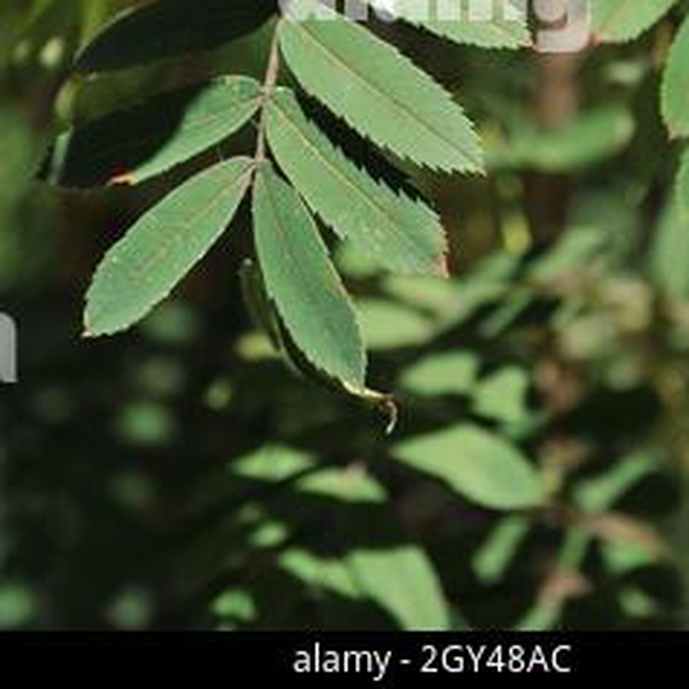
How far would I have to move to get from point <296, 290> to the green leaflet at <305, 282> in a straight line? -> 3 millimetres
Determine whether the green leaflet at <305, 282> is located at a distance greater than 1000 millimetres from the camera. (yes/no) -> no
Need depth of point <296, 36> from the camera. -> 653 millimetres
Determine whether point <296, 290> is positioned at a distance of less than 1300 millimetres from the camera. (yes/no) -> yes
